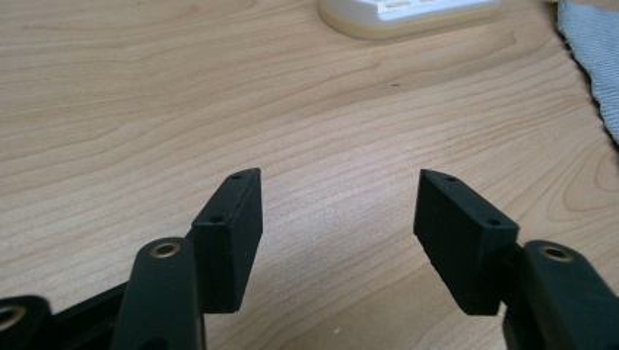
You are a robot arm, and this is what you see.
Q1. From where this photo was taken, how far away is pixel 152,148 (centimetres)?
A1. 14.8 cm

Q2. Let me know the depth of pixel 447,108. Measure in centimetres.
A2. 19.2 cm

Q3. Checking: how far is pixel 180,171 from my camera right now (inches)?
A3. 5.6 in

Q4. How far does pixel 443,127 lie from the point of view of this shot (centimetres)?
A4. 18.2 cm

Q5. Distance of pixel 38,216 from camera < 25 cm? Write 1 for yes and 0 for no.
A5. 1

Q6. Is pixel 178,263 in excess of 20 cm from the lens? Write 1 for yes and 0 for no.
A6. 0

